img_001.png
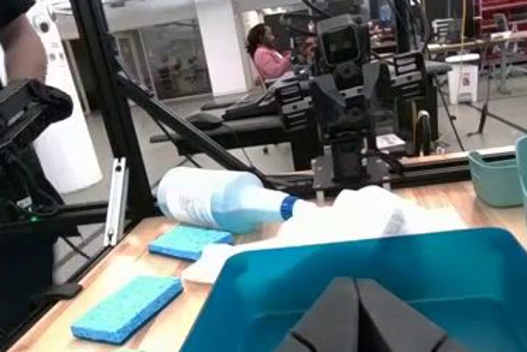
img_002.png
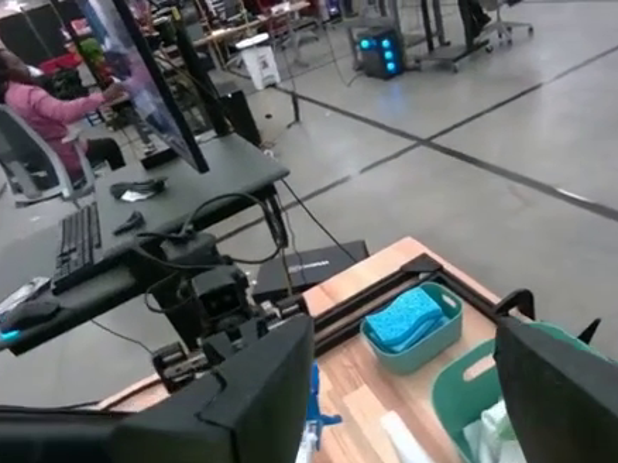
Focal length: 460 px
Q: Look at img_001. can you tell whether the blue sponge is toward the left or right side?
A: Left.
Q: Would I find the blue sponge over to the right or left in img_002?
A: Right.
